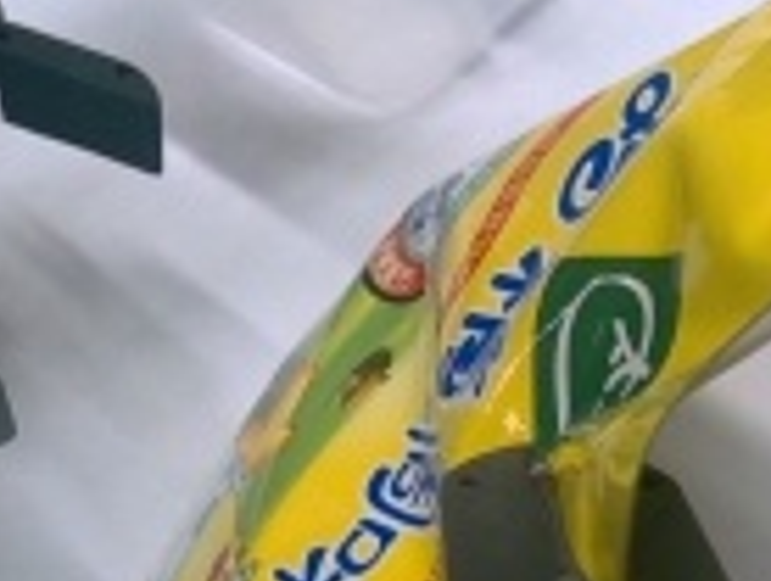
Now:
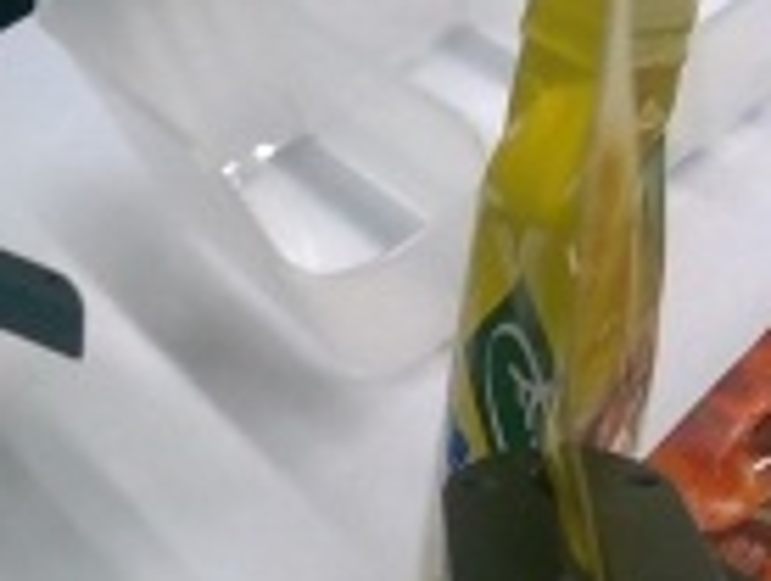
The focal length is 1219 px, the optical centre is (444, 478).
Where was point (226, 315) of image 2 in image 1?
[229, 90]
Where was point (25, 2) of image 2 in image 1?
out of view
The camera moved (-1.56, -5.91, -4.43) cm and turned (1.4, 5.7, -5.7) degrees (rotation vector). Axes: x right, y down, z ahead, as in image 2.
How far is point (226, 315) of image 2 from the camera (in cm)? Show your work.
In image 1: (229, 90)
Lens distortion: small
Without the rotation = (229, 90) rotated by (-1.4, -5.7, 5.7) degrees = (143, 89)
Disparity in y = 89 − 315 = -226 px
Pixels from centre = 89 − 478 = -389 px
Depth = (focal length × move down − pixels from centre × move ahead) / disparity = (1219 × (-5.91) − (-389) × (-4.43)) / (-226) = (-7204.29 − 1723.27) / (-226) = -8927.56 / (-226) = 39.5 cm
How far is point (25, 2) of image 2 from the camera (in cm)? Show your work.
In image 1: out of view, so can't triangulate
Depth ≈ 130.4 cm
